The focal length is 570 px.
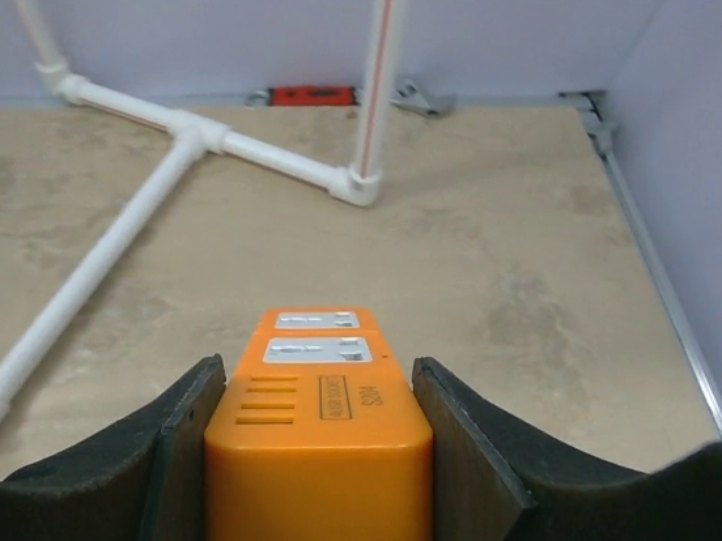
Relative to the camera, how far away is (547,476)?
6.6 centimetres

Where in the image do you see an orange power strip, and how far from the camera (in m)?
(319, 451), 0.119 m

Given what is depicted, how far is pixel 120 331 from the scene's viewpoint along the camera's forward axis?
1.645ft

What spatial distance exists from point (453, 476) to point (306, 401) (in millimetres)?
50

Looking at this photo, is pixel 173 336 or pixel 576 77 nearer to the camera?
pixel 173 336

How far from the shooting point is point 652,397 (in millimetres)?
530

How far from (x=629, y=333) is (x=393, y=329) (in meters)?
0.232

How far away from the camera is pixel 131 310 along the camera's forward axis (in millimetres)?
513

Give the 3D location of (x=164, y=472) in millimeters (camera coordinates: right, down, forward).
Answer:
(-29, 29, 81)

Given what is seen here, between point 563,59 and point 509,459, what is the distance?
72.6cm

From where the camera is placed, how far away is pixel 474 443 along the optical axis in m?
0.085

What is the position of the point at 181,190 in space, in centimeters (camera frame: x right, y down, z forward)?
(-19.1, -8.5, 58.9)

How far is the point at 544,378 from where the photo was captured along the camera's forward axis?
1.732 feet

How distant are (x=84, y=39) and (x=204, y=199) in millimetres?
232

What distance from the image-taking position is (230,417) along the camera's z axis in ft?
0.416

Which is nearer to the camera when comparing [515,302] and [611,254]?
[515,302]

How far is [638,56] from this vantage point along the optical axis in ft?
2.266

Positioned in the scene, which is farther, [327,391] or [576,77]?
[576,77]
